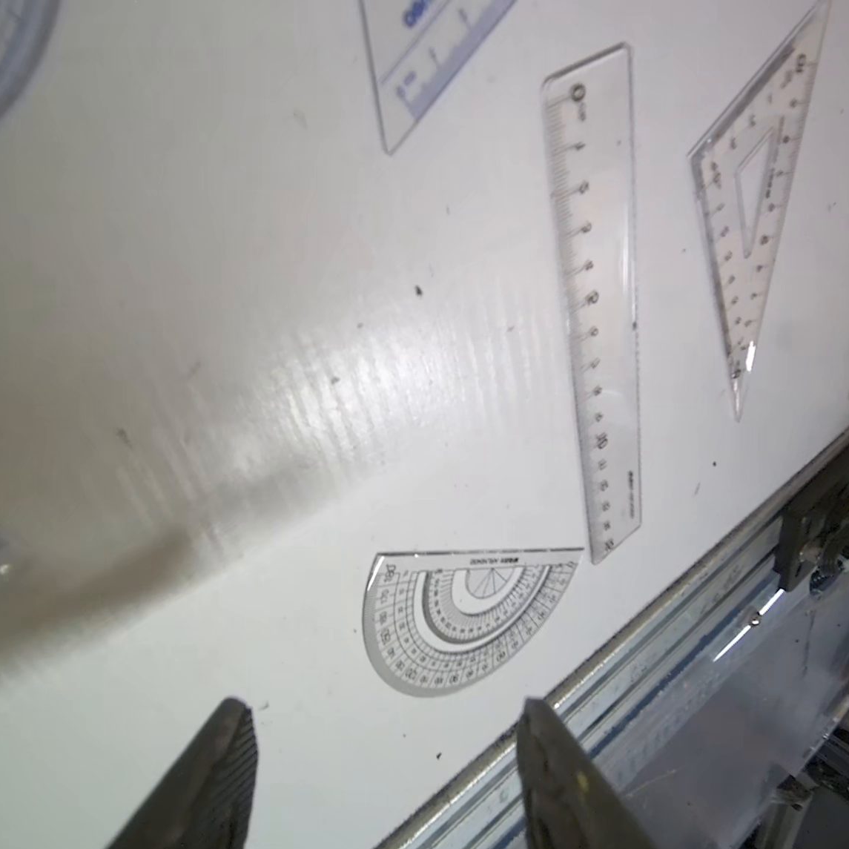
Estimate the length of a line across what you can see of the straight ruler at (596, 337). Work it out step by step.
True span ≈ 15.9 cm
Edges: (585, 60), (605, 556)
Span in the image = √((605 − 585)² + (556 − 60)²) = 496 px
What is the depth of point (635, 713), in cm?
27.2
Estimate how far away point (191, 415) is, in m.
0.10
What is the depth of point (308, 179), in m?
0.10
